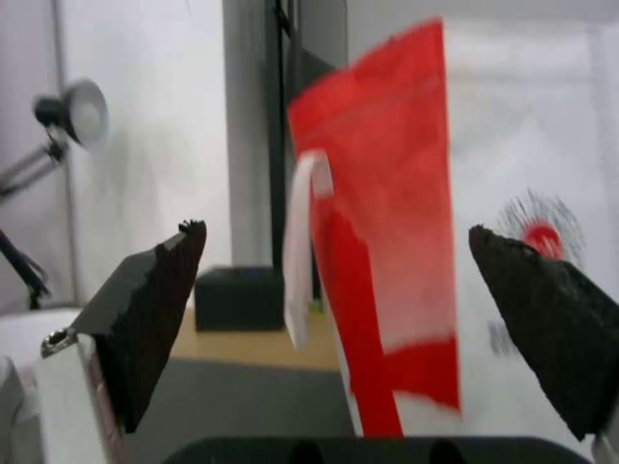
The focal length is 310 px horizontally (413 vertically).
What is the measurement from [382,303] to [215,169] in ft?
2.405

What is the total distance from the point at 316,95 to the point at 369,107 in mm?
41

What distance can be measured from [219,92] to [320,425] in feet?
2.173

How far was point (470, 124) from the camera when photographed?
0.159m

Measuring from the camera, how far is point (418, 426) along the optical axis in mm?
184

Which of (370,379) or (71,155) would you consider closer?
(370,379)

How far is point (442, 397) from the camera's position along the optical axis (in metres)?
0.173

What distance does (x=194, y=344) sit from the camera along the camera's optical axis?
0.652m

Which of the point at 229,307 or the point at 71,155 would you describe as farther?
the point at 71,155

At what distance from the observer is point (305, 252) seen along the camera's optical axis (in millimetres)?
237

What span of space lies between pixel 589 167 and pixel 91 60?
1.136 metres

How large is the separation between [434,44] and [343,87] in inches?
2.08

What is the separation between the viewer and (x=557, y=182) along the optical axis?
0.158 m

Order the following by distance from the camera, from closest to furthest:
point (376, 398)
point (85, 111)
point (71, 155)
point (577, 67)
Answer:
point (577, 67) < point (376, 398) < point (85, 111) < point (71, 155)

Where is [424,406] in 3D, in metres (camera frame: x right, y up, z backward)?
(0.066, -0.076, -0.180)

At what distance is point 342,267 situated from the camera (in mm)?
202

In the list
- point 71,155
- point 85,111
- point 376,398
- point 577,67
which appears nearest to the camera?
point 577,67

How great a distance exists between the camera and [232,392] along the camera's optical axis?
0.499 meters

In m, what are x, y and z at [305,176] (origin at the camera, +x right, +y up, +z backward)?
(-0.002, 0.028, -0.217)

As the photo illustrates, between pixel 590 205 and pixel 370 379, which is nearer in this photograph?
pixel 590 205

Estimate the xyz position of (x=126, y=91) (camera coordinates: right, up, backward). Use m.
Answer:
(-0.519, 0.298, -0.892)

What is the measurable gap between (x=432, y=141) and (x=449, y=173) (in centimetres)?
1.5

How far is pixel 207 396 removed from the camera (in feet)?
1.607
